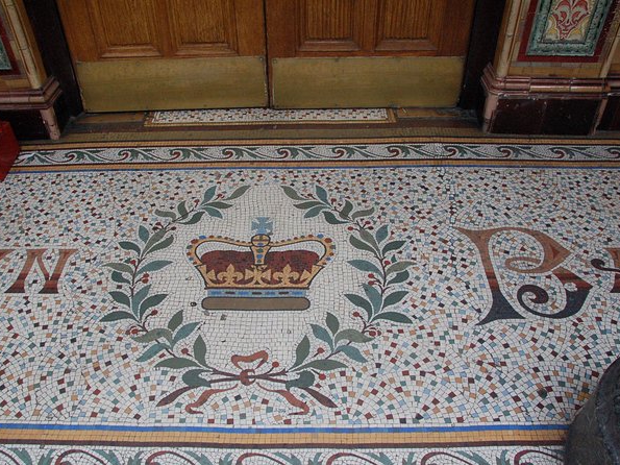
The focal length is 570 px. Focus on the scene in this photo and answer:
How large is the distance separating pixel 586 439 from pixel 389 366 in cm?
57

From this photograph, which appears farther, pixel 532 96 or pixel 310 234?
pixel 532 96

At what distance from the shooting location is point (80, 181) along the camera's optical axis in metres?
2.52

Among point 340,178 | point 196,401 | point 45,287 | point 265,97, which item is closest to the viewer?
point 196,401

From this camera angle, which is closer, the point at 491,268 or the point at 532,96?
the point at 491,268

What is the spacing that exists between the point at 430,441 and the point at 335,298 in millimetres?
584

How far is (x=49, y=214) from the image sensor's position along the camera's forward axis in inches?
92.4

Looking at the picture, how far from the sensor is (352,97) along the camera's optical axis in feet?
9.86

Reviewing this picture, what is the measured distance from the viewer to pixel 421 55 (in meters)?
2.87

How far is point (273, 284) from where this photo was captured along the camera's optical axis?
2.04 meters

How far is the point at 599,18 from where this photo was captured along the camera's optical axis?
2461mm

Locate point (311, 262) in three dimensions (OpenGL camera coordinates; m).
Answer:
(0.00, -0.11, -2.11)

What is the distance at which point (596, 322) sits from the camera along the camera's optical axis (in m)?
1.90

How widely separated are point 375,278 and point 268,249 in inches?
16.9

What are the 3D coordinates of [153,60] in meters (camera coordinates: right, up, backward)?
(-0.79, 0.87, -2.86)

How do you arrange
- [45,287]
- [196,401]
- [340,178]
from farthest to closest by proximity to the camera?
[340,178]
[45,287]
[196,401]

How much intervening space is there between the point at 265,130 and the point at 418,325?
140 centimetres

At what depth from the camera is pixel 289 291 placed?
2011 mm

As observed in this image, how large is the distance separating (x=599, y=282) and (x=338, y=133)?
4.47 ft

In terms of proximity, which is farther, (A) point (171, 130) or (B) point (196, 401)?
(A) point (171, 130)

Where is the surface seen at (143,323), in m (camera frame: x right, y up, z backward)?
(-0.56, -0.31, -1.90)

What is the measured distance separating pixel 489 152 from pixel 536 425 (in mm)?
1421

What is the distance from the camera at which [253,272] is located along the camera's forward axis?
6.83ft
